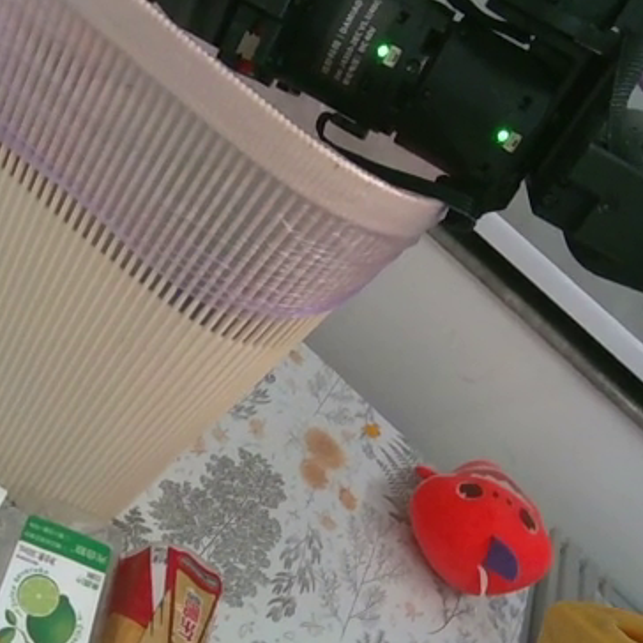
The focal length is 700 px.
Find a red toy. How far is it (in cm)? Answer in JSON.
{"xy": [477, 527], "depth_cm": 57.8}
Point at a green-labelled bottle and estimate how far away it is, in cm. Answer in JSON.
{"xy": [52, 613], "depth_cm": 35.9}
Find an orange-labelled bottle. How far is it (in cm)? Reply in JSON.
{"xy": [159, 626], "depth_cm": 36.9}
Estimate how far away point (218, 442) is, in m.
0.58
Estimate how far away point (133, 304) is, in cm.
30.8
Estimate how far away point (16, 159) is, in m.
0.29
